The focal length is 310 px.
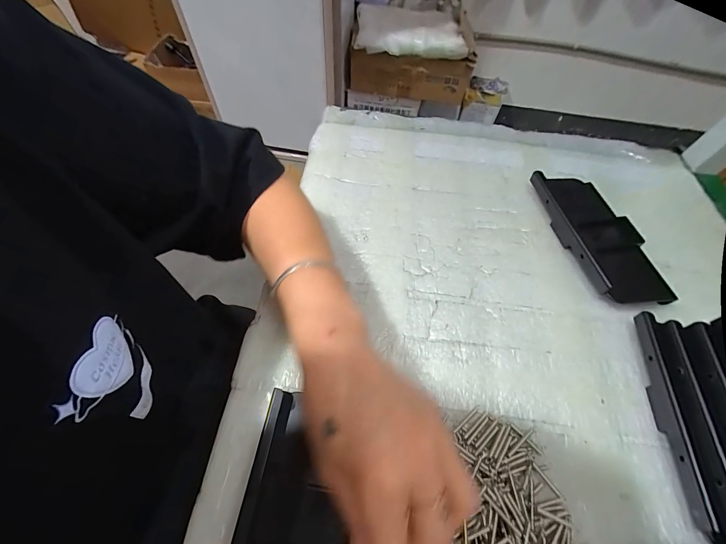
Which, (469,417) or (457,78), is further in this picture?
(457,78)

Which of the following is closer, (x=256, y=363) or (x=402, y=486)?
(x=402, y=486)

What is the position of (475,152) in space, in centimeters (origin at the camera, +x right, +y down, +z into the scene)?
(16.0, -17.1, 44.4)

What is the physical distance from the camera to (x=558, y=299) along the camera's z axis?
0.328 metres

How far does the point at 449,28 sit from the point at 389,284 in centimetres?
150.2

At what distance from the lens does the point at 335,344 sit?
18.5 centimetres

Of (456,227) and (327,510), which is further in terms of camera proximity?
(456,227)

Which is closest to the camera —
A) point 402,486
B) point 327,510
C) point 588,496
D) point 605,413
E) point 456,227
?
point 402,486

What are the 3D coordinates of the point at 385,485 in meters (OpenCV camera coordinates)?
(0.010, 0.096, 0.141)

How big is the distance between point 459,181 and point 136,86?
34.6cm

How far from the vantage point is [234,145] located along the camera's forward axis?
24.0 cm

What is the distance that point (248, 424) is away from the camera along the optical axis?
9.98 inches

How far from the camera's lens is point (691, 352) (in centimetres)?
26.4

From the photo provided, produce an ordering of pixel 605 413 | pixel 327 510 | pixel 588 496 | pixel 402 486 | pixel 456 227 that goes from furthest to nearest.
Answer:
pixel 456 227, pixel 605 413, pixel 588 496, pixel 327 510, pixel 402 486

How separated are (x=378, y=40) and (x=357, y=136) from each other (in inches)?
38.93

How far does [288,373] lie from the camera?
0.277m

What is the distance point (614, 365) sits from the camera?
29.9 centimetres

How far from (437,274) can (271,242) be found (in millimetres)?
184

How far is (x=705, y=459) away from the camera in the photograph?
9.23 inches

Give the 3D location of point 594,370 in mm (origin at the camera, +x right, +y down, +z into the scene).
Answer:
(219, 93, 294)

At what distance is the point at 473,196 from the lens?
40.1 centimetres

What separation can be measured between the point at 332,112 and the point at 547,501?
1.678 feet

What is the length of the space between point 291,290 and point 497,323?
8.52 inches
